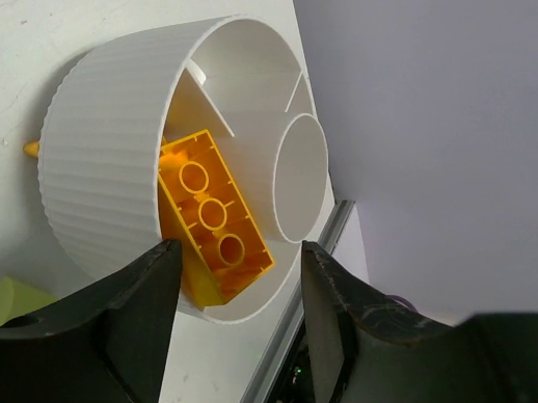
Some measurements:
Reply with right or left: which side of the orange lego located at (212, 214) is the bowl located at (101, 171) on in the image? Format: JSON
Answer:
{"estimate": "left"}
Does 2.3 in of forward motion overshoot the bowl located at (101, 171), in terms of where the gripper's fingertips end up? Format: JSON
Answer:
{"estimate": true}
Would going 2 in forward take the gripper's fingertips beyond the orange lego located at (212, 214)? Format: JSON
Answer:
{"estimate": true}
